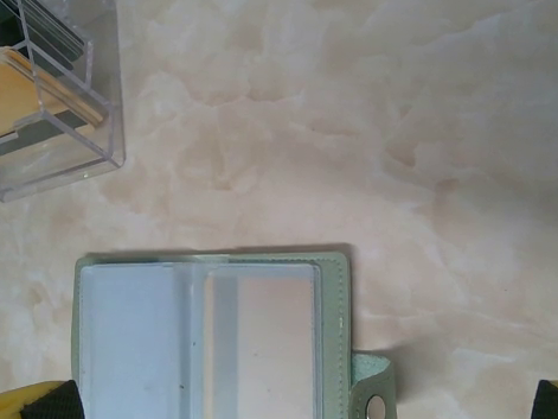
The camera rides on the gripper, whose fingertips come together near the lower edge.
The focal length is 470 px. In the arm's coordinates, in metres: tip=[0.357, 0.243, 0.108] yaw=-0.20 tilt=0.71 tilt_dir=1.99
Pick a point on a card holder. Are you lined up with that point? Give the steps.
Card holder: pixel (219, 374)
Spot straight below the gripper: (417, 345)
Error right in the image ≈ -0.087 m
Error up in the image ≈ -0.017 m
Image right, in the arm's axes = (cos(yaw), sin(yaw)) = (cos(-0.20), sin(-0.20)) = (0.980, -0.199)
Image up, in the arm's axes = (-sin(yaw), cos(yaw)) = (0.199, 0.980)
Move = error right * image right + error up * image up = -0.087 * (0.980, -0.199) + (-0.017) * (0.199, 0.980) = (-0.089, 0.001) m
Goal = tip + move = (0.357, 0.243) + (-0.089, 0.001) = (0.268, 0.244) m
Length of the move = sqrt((-0.089)^2 + 0.001^2) = 0.089 m
Lined up (within 0.02 m)? 0.089 >= 0.02, so no
